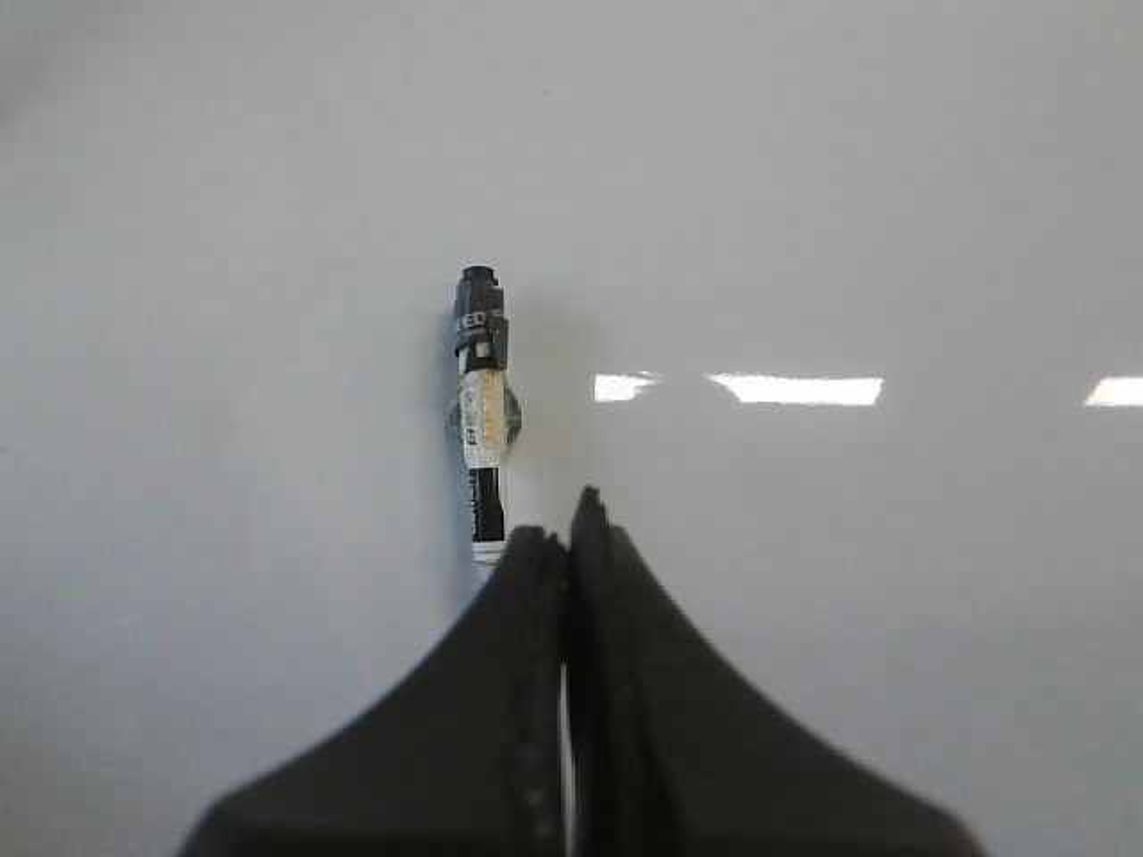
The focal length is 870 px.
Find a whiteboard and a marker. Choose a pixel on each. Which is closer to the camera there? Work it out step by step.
Whiteboard: pixel (858, 199), depth ~ 38.1 cm
Marker: pixel (479, 420), depth ~ 34.2 cm
Depths: 34.2 < 38.1
Answer: marker
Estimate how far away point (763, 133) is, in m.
0.382
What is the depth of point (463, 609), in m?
0.359
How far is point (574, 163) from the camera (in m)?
0.378
